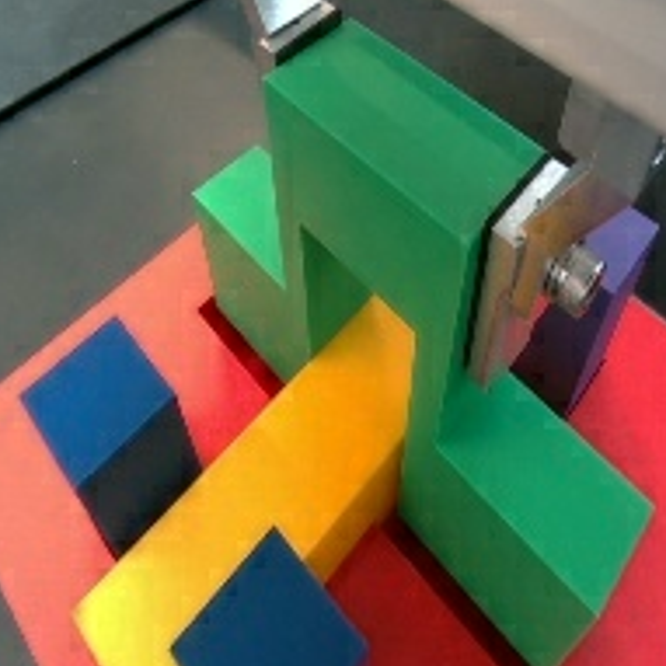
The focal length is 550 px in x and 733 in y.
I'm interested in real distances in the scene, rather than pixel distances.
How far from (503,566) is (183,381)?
13.0 cm

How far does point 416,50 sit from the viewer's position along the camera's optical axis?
1.159 ft

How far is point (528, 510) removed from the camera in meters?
0.136

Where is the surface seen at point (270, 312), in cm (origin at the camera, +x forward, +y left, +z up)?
(19.2, 2.2, 0.5)

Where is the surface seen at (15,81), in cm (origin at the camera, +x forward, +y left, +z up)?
(39.3, 21.7, 12.9)

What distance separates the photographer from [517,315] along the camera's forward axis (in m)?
0.121

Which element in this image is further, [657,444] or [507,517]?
[657,444]

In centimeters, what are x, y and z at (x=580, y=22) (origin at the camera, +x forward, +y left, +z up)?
(6.9, -3.2, 3.0)

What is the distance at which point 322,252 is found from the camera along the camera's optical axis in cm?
16.4

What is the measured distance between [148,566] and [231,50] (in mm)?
344

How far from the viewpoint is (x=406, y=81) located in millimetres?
131

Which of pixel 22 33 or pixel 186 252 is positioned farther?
pixel 22 33

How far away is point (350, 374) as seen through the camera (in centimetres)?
17.8

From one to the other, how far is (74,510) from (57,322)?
5.35 inches

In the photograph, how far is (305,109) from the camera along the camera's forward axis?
0.127 metres

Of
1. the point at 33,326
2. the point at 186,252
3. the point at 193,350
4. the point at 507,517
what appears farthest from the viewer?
the point at 33,326

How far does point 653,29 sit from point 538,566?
0.328 feet

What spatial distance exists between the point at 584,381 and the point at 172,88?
1.075 feet

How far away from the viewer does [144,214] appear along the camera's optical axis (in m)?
0.340

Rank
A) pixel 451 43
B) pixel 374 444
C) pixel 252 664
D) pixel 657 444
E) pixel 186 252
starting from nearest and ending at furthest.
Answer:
pixel 252 664 < pixel 374 444 < pixel 657 444 < pixel 186 252 < pixel 451 43

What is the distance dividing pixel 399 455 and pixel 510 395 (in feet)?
0.125

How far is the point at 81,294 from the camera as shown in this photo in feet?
1.021

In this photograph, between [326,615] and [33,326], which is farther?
[33,326]
